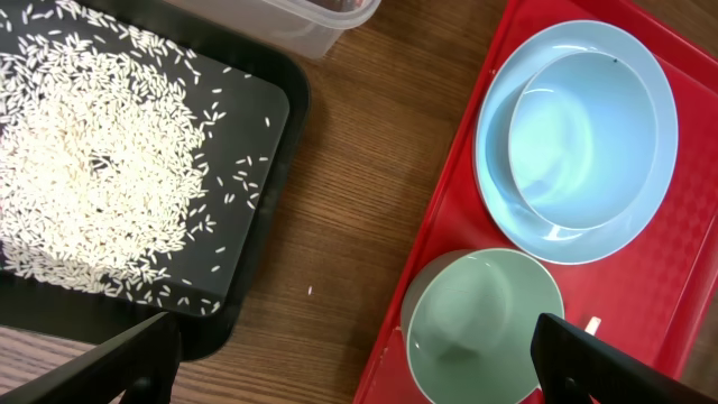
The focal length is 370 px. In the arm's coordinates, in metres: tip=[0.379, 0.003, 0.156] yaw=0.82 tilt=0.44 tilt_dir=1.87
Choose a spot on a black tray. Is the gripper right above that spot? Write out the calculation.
Black tray: pixel (79, 315)
Going straight down, the gripper lands at: (304, 232)
Offset right in the picture ≈ -0.133 m
Offset up in the picture ≈ -0.044 m
Picture right, in the arm's axes = (cos(yaw), sin(yaw)) = (cos(0.82), sin(0.82)) = (0.682, 0.731)
Picture up, in the arm's axes = (-sin(yaw), cos(yaw)) = (-0.731, 0.682)
Move = offset right × picture right + offset up × picture up = -0.133 × (0.682, 0.731) + (-0.044) × (-0.731, 0.682) = (-0.059, -0.127) m
Goal = tip + move = (0.379, 0.003) + (-0.059, -0.127) = (0.320, -0.124) m
Distance to move = √((-0.059)² + (-0.127)²) = 0.140 m
Lined up (within 0.02 m)? 0.140 ≥ 0.02, so no
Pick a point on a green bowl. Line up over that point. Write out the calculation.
Green bowl: pixel (479, 293)
Going straight down, the gripper lands at: (304, 232)
Offset right in the picture ≈ 0.137 m
Offset up in the picture ≈ -0.053 m
Picture right, in the arm's axes = (cos(yaw), sin(yaw)) = (cos(0.82), sin(0.82)) = (0.682, 0.731)
Picture up, in the arm's axes = (-sin(yaw), cos(yaw)) = (-0.731, 0.682)
Move = offset right × picture right + offset up × picture up = 0.137 × (0.682, 0.731) + (-0.053) × (-0.731, 0.682) = (0.132, 0.064) m
Goal = tip + move = (0.379, 0.003) + (0.132, 0.064) = (0.511, 0.067) m
Distance to move = √(0.132² + 0.064²) = 0.147 m
Lined up already (within 0.02 m)? 0.147 ≥ 0.02, so no
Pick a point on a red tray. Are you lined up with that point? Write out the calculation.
Red tray: pixel (646, 287)
Going straight down, the gripper lands at: (304, 232)
Offset right in the picture ≈ 0.313 m
Offset up in the picture ≈ -0.061 m
Picture right, in the arm's axes = (cos(yaw), sin(yaw)) = (cos(0.82), sin(0.82)) = (0.682, 0.731)
Picture up, in the arm's axes = (-sin(yaw), cos(yaw)) = (-0.731, 0.682)
Move = offset right × picture right + offset up × picture up = 0.313 × (0.682, 0.731) + (-0.061) × (-0.731, 0.682) = (0.258, 0.187) m
Goal = tip + move = (0.379, 0.003) + (0.258, 0.187) = (0.637, 0.190) m
Distance to move = √(0.258² + 0.187²) = 0.319 m
Lined up (within 0.02 m)? 0.319 ≥ 0.02, so no
